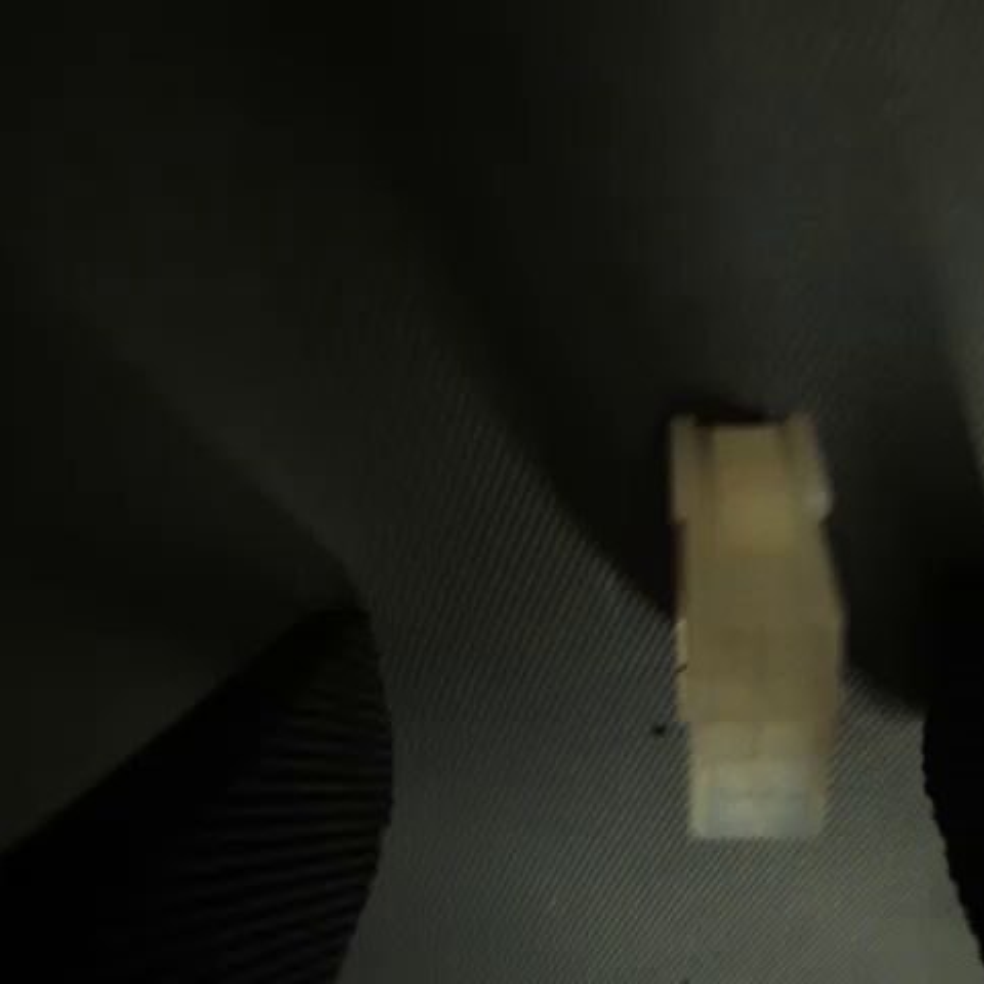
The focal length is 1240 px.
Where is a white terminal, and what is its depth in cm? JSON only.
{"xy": [761, 620], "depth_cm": 9.5}
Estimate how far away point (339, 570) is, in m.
0.116
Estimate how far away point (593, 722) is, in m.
0.127
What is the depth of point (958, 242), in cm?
10.0
